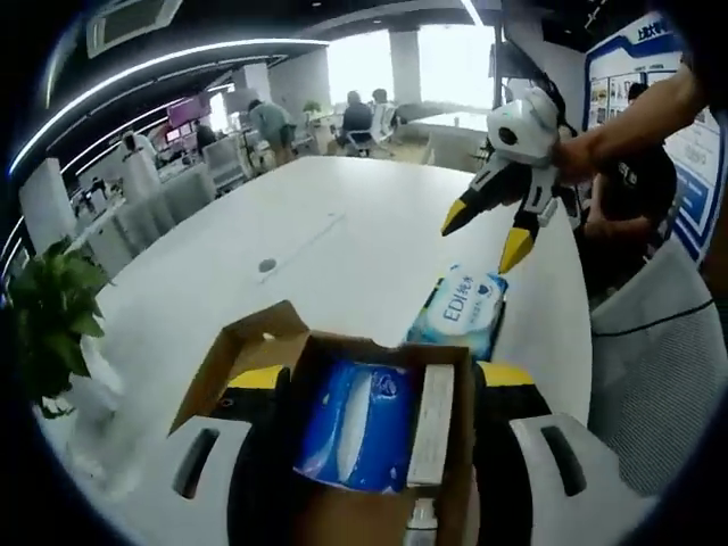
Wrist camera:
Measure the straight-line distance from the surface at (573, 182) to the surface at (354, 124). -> That's roughly 3.314 metres.
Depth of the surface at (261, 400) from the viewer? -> 0.070 metres.
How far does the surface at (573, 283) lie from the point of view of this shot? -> I'd estimate 0.349 metres.
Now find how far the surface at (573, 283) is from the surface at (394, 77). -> Straight line: 5.136 metres.
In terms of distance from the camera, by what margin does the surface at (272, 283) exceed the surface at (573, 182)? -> Roughly 0.201 metres farther from the camera.
